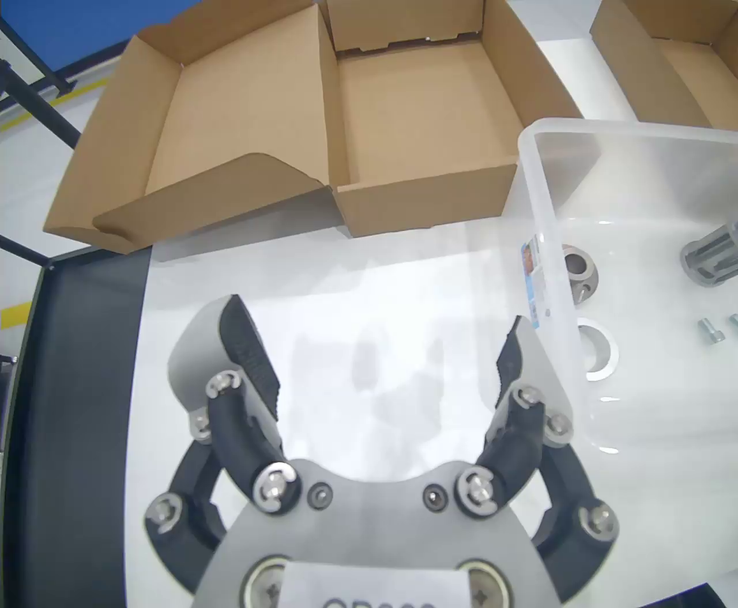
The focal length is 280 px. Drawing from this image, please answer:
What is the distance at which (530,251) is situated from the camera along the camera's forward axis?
0.176 metres

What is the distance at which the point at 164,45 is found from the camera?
0.316 m

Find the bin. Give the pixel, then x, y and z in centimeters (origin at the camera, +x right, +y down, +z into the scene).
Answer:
(553, 229), at (11.0, -4.4, 15.8)

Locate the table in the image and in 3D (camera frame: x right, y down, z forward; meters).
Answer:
(358, 299), at (-0.006, -0.005, 0.248)

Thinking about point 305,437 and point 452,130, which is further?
point 452,130

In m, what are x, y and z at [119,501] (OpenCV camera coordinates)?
(-0.233, 0.186, 0.239)

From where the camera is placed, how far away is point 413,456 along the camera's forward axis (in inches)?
7.93

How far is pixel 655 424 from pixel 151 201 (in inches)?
16.12

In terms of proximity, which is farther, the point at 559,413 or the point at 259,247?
the point at 259,247

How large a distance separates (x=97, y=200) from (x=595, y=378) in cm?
45.4

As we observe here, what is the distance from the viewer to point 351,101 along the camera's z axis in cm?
33.3

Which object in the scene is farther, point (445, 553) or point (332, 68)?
point (332, 68)

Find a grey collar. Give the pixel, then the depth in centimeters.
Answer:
[580,274], 21.9 centimeters

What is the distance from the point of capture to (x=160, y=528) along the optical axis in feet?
0.206

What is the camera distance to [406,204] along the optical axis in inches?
9.12

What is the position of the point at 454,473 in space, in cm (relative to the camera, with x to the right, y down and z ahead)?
(2.1, 3.9, 6.3)

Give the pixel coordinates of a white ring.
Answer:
[602,352]

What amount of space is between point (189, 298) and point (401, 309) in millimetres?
205

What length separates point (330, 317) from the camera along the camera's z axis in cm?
24.5

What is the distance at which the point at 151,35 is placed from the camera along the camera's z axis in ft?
0.993

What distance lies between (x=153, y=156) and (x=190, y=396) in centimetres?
33.5
